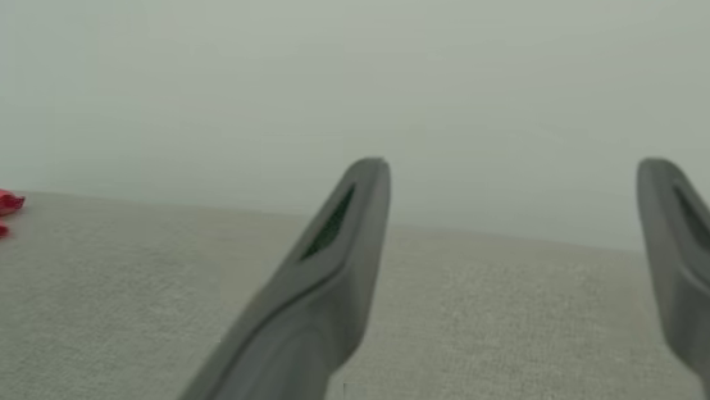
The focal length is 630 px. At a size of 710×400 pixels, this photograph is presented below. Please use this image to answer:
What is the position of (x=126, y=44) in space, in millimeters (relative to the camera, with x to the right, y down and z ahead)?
(-248, -175, 753)

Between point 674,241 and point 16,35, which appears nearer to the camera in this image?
point 674,241

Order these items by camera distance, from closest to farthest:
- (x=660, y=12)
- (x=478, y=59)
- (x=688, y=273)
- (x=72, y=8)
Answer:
1. (x=688, y=273)
2. (x=660, y=12)
3. (x=478, y=59)
4. (x=72, y=8)

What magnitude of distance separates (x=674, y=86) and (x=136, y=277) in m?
0.462

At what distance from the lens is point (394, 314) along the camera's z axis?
38.8cm

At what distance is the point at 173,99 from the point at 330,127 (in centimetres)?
18.9

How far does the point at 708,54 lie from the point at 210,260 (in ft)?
1.457

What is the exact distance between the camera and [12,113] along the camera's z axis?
86.6 cm

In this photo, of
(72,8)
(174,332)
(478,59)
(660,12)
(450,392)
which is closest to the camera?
(450,392)

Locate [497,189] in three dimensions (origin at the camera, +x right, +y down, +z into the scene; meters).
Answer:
(0.146, -0.011, 0.638)

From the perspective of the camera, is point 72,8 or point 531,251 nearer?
point 531,251

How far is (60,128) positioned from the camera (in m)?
0.843

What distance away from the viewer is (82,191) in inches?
34.15

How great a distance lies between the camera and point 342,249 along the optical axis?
0.091 meters

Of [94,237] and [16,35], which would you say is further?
[16,35]

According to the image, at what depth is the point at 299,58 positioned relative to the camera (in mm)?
670

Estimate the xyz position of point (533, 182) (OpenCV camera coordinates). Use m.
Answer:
(0.180, -0.017, 0.619)

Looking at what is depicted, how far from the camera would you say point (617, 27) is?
1.723 ft

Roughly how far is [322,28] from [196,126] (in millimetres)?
200

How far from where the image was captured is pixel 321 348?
0.275 feet

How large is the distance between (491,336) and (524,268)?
8.5 centimetres

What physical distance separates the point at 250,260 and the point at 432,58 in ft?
0.887

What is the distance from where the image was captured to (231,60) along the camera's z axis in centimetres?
70.5
